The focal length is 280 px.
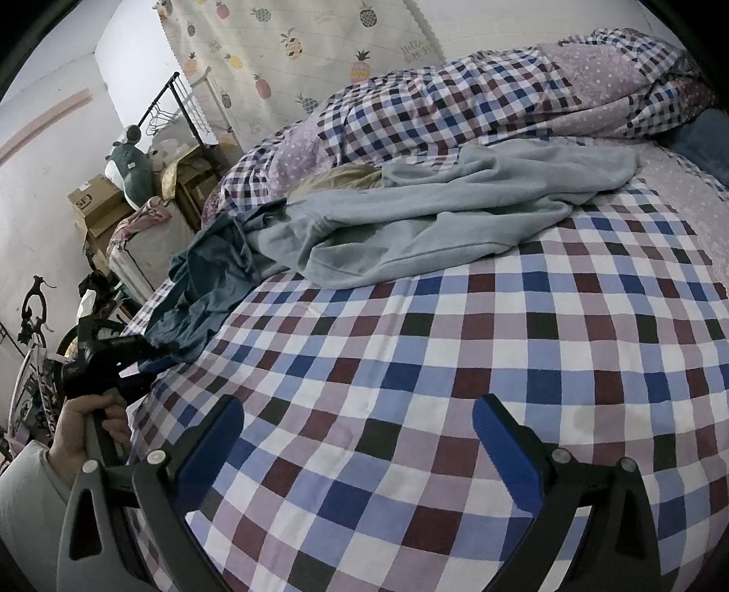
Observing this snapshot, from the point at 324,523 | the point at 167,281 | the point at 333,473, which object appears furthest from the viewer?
the point at 167,281

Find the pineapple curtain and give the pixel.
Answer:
[283, 50]

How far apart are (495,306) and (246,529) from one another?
24.1cm

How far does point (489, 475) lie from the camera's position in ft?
0.40

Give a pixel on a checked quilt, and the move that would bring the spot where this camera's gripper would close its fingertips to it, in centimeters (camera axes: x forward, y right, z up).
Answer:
(479,105), offset (32.0, 26.3, 50.4)

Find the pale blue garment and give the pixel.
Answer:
(433, 214)

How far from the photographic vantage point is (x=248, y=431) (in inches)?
7.89

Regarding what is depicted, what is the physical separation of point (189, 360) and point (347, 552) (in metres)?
0.32

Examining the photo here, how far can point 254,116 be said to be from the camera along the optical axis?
106.6 cm

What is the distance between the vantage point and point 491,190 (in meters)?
0.26

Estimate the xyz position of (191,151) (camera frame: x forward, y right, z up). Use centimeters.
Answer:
(109.4, -88.9, 87.1)

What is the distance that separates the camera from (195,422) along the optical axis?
0.23 meters

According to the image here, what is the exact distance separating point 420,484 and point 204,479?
11.1 cm

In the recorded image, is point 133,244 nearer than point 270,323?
No

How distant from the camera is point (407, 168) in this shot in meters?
0.40

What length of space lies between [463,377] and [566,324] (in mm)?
90

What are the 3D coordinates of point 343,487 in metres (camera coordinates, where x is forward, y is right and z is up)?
(0.137, -0.009, -0.097)

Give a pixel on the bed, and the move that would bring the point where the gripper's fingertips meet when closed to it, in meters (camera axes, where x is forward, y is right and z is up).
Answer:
(456, 364), offset (0.055, 0.065, 0.003)

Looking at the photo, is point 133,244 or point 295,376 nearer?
point 295,376

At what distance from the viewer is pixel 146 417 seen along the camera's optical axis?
0.26 m

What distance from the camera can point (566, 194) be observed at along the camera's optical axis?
23.3 centimetres
